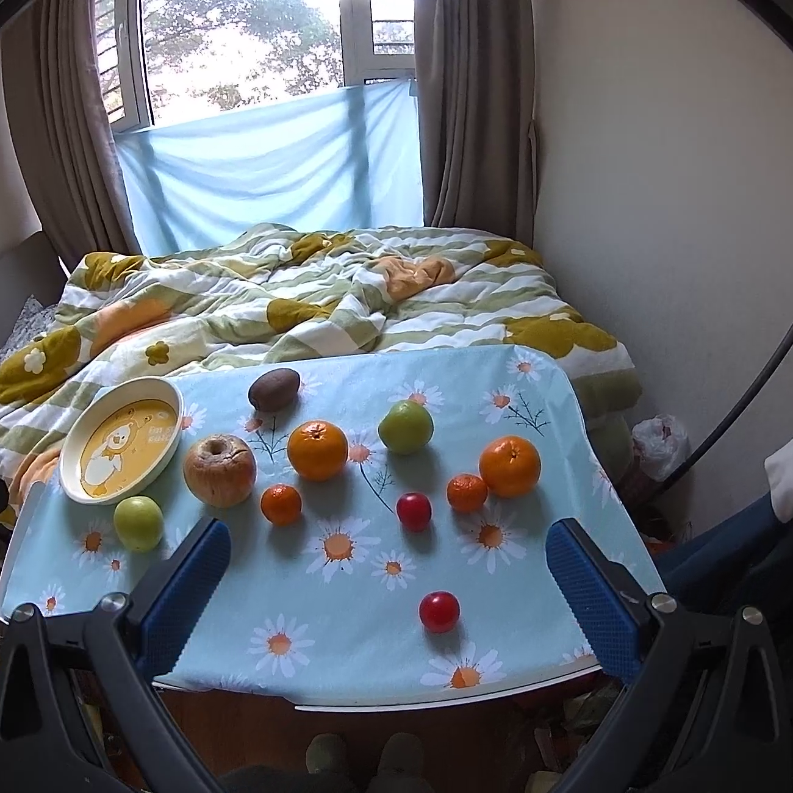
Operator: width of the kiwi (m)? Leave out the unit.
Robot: 0.046
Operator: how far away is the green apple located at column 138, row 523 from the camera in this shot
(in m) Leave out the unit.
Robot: 0.286
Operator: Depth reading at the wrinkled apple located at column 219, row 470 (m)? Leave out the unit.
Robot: 0.306
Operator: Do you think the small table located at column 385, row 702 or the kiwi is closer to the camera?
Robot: small table
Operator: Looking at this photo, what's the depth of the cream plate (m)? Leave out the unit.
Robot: 0.379
